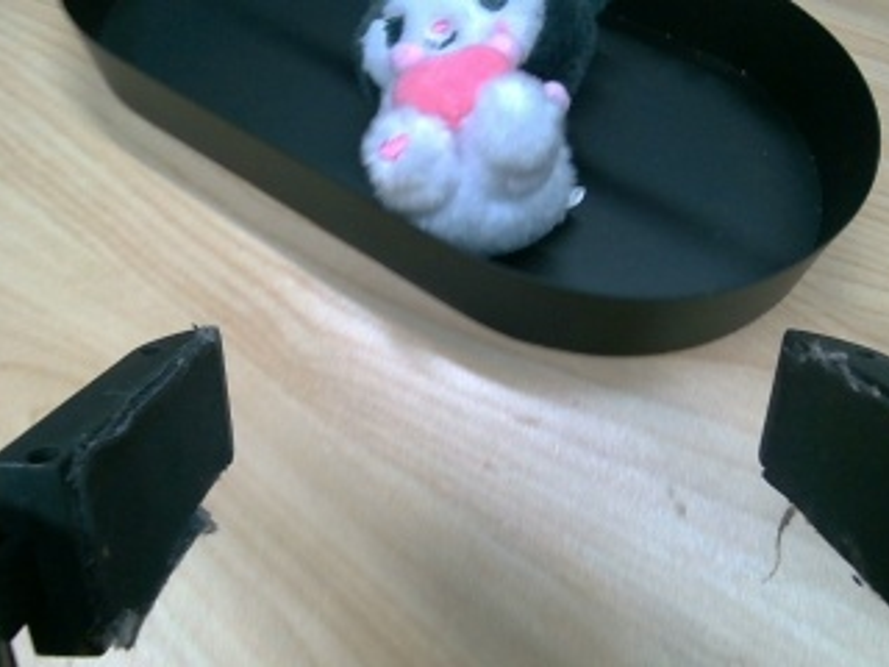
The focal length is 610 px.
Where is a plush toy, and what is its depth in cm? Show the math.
Pixel: (473, 62)
Endpoints: (368, 127), (562, 127)
Size in pixels = 562 - 368 = 194 px
Actual size: about 4.9 cm
Depth = focal length * actual size / size in pixels = 610 * 4.9 / 194 = 15.4 cm
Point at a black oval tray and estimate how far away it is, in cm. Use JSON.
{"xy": [726, 132], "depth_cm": 21.1}
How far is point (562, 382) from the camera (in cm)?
16.4
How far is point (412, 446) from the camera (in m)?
0.156
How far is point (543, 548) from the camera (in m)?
0.142
